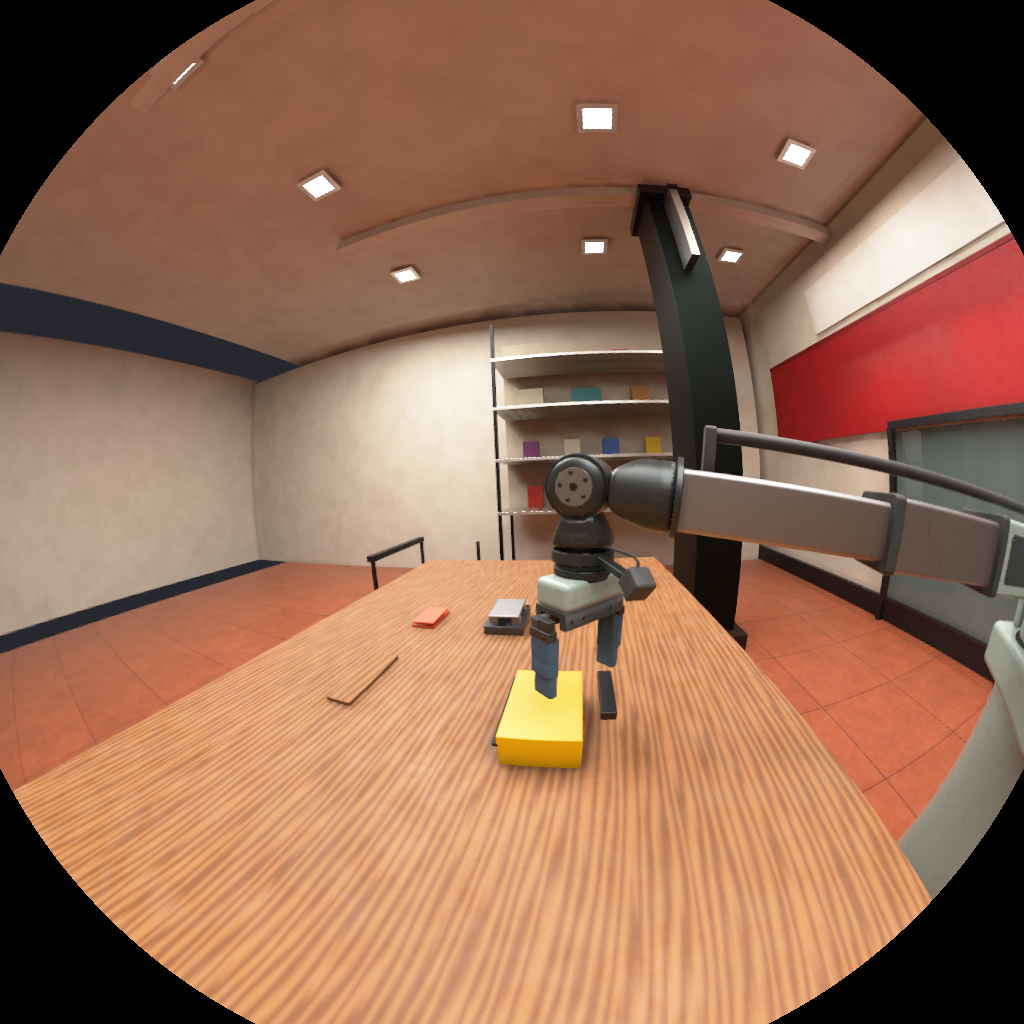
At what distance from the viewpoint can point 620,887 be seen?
0.155 meters

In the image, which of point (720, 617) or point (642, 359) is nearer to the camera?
point (720, 617)

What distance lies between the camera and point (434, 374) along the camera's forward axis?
14.548 feet

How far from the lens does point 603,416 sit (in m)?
3.944

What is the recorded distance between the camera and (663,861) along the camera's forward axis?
6.81 inches

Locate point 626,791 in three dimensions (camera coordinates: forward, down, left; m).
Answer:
(0.277, 0.306, -0.126)

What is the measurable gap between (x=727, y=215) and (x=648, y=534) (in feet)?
12.088

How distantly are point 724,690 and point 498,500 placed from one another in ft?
10.522

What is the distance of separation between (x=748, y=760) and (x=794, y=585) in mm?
3637

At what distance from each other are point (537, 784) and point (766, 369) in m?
4.943

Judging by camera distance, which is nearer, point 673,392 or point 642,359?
point 673,392

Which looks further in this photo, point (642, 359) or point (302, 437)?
point (302, 437)

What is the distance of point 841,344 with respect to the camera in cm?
180.6

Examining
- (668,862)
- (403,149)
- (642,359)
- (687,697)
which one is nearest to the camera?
(668,862)

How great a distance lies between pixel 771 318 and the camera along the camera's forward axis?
287.8 centimetres

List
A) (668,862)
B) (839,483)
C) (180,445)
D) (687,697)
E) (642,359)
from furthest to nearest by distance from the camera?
(180,445) → (642,359) → (839,483) → (687,697) → (668,862)

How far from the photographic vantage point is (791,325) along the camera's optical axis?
8.290 feet

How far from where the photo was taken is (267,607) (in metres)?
2.929

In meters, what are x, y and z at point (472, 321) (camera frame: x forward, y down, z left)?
(4.444, -2.750, 0.570)

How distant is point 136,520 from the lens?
2.806 m

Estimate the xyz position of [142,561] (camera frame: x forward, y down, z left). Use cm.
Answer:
(286.9, 71.3, 532.1)

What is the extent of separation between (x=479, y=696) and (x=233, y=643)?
2812mm

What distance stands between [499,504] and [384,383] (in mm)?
2696
